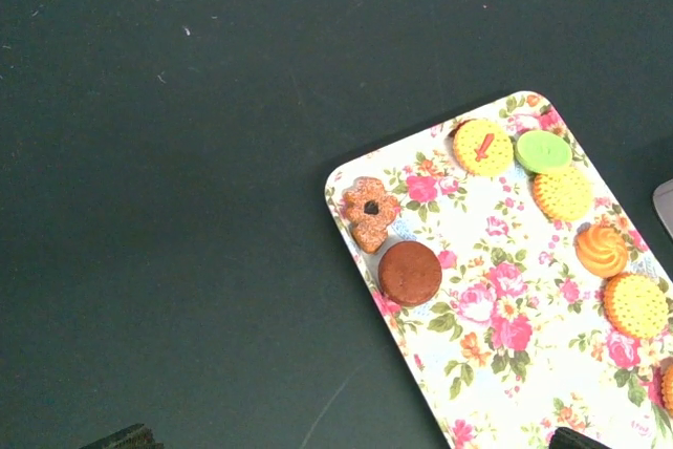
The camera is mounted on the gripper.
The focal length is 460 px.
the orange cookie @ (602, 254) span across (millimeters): 36
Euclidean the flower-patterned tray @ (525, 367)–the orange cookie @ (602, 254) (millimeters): 106
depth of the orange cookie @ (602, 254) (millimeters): 346
